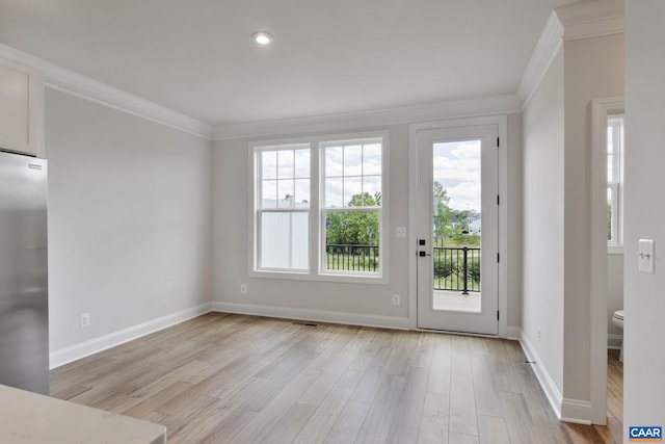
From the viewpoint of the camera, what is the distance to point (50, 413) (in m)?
0.70

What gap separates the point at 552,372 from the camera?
257 centimetres

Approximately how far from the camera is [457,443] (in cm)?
206

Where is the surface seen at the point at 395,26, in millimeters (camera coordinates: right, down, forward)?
(434, -1347, 2430)

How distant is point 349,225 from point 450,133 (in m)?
1.64

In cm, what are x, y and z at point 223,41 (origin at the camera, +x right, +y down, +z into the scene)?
(-81, -135, 262)

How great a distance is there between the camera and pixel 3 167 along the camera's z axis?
217cm

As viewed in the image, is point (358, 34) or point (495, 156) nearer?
point (358, 34)

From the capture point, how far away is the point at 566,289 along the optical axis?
2.32 meters

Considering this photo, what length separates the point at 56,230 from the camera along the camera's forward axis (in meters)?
3.12

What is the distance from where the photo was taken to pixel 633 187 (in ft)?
4.80

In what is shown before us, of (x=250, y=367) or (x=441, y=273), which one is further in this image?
(x=441, y=273)

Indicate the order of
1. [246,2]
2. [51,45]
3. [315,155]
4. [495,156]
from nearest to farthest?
[246,2] < [51,45] < [495,156] < [315,155]

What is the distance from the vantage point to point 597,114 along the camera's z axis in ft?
7.27

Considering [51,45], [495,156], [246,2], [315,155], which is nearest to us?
[246,2]

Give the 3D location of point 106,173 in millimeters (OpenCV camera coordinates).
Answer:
(-2311, -499, 3602)

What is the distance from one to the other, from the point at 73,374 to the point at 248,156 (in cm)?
312

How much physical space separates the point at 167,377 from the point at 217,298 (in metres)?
2.19

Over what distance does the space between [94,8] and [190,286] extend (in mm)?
3368

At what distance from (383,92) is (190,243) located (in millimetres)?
3134

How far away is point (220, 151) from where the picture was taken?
5086 mm

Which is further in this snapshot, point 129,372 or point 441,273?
point 441,273

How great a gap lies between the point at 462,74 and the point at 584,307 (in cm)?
218
